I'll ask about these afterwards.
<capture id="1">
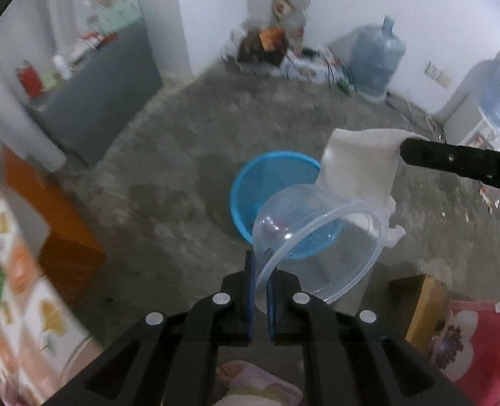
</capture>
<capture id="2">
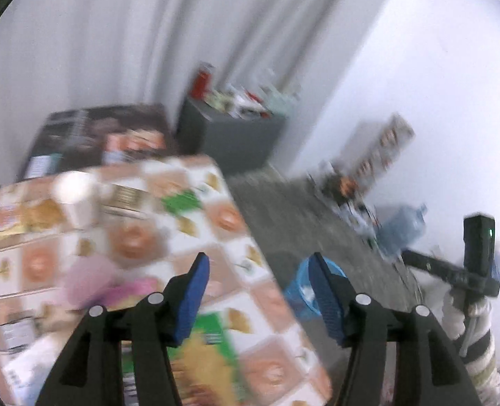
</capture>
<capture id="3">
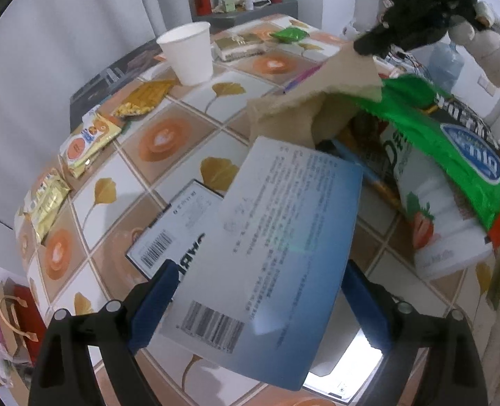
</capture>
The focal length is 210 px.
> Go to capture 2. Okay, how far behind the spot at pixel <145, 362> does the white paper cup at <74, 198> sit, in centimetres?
19.2 cm
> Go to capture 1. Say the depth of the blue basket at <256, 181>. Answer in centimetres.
51.9 cm
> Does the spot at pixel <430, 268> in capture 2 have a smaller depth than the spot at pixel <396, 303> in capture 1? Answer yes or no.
Yes
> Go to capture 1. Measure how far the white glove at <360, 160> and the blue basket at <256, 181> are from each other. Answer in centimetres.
36.7 cm
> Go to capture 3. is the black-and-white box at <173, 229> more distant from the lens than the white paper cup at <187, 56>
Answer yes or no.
No
